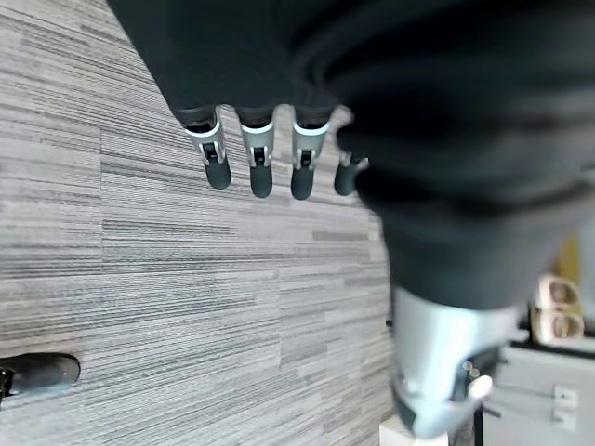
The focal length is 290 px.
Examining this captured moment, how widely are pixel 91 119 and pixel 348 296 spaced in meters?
0.867

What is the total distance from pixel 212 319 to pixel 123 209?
31.6 centimetres

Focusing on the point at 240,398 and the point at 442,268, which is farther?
the point at 240,398

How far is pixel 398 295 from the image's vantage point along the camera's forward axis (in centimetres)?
7.6

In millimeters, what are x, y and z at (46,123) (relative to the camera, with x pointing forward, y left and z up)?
(509, 459, 212)

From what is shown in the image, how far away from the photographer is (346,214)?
1.054 m

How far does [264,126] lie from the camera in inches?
5.03

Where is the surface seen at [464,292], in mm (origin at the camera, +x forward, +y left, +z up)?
(62, -35, -11)

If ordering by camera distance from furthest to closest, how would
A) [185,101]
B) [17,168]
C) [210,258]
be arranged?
[210,258], [17,168], [185,101]

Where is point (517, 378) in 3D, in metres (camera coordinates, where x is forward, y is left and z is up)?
(1.546, -1.159, -0.741)

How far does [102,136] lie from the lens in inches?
22.30

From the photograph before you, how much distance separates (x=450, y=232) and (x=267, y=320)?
79.4cm

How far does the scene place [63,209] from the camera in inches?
20.63

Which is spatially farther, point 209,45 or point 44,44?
point 44,44

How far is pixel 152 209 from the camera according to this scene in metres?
0.624

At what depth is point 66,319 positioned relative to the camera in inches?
20.47

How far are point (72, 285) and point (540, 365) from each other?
1979 millimetres

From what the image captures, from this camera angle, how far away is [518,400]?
1538mm

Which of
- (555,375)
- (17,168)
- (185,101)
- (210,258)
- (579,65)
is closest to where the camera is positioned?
(579,65)

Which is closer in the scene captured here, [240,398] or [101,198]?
[101,198]

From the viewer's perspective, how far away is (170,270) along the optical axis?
0.644 metres

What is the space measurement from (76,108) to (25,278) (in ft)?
1.058

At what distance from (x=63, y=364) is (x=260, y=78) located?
65.0 centimetres
